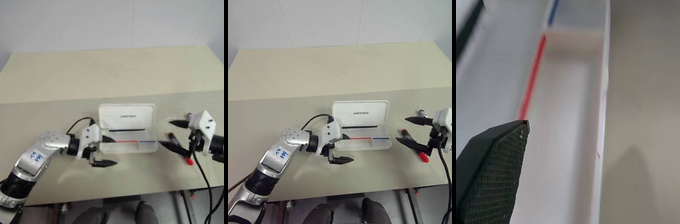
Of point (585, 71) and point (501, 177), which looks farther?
point (585, 71)

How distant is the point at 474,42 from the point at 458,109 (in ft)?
0.170

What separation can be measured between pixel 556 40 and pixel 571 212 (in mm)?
106

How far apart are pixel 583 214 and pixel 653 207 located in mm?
32

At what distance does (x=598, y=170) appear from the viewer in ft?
0.420

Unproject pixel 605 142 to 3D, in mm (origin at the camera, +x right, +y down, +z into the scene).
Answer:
(19, 15, 145)

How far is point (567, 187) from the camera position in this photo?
132 millimetres

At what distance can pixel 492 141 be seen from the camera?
7.7 cm

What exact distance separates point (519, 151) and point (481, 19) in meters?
0.134

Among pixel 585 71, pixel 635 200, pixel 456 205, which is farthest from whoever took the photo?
pixel 585 71

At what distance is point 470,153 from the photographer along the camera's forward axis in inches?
2.85

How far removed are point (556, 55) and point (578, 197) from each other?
0.091 meters

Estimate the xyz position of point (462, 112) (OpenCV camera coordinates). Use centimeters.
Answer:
(-5.4, 0.0, 15.5)

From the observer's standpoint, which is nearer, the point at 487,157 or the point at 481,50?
the point at 487,157

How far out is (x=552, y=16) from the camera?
0.636 feet

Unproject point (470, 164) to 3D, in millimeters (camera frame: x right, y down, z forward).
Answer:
(-22, 12, 69)

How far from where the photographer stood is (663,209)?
0.407ft

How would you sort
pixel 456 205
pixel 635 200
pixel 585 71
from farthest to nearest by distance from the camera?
pixel 585 71 > pixel 635 200 > pixel 456 205

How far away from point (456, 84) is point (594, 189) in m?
0.098

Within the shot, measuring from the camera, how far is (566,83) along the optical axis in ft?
0.551

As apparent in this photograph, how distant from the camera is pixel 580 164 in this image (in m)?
0.139

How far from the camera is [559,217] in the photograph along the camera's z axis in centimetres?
12.2

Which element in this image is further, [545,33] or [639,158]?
[545,33]
